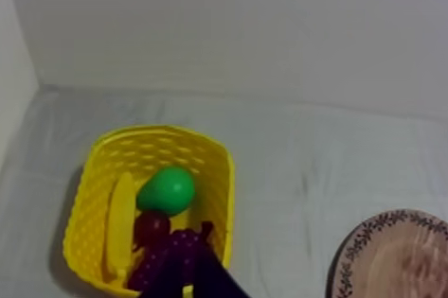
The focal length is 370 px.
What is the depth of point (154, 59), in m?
0.668
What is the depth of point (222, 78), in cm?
67.7
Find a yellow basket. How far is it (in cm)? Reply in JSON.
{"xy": [81, 226], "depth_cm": 43.2}
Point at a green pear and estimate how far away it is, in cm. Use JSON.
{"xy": [168, 189], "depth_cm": 49.5}
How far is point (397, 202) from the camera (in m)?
0.535
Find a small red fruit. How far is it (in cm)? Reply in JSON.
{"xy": [152, 226], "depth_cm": 48.3}
